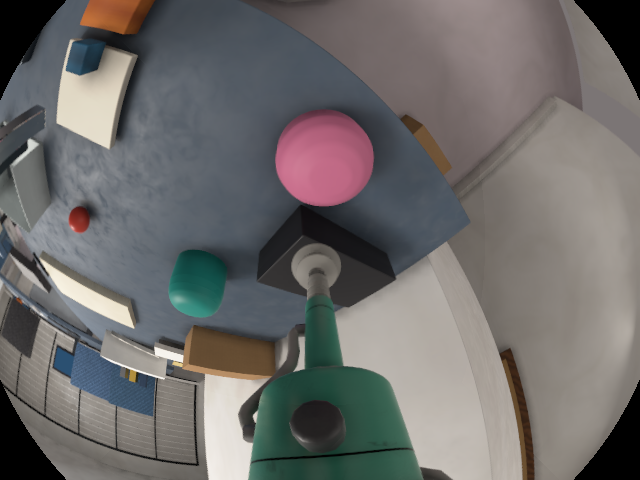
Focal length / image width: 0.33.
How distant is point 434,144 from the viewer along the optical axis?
80.4cm

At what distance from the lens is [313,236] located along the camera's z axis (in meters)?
0.251

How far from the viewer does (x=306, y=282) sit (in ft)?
0.577

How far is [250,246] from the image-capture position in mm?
330

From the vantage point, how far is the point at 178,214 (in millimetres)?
261

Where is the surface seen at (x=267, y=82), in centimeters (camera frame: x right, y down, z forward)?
(-5.1, -15.4, 16.1)

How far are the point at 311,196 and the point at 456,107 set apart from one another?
1171mm

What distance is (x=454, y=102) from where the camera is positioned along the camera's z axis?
0.787 m

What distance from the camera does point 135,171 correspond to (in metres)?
0.196

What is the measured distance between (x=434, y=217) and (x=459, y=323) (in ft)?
0.684

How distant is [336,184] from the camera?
0.628ft

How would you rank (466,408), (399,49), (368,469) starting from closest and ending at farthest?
(368,469)
(466,408)
(399,49)

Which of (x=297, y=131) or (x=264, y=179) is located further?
(x=264, y=179)

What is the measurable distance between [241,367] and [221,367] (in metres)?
0.073

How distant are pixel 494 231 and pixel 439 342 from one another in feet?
3.409

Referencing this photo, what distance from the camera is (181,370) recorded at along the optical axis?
10.493 feet

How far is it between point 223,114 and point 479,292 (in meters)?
1.289

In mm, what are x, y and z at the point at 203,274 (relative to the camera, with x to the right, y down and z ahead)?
(-187, 55, 299)

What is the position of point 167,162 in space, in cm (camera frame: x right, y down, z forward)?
(-18.9, -9.6, 20.1)

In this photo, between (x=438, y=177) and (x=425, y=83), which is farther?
(x=425, y=83)

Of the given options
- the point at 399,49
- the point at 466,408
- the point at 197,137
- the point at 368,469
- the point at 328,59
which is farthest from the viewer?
the point at 399,49

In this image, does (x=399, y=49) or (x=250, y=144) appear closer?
(x=250, y=144)

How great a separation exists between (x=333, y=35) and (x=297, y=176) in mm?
867
